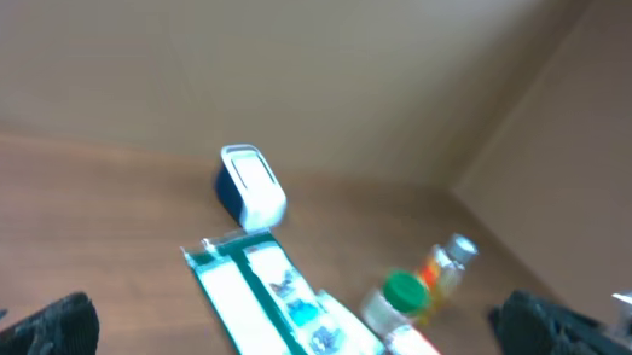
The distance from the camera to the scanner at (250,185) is 63.3 centimeters.
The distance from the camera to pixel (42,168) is 55.1 centimeters.
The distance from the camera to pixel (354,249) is 72.9 centimeters.
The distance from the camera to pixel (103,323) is 41.7 centimeters.
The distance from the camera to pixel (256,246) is 56.7 centimeters.
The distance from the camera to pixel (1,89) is 56.9 centimeters.
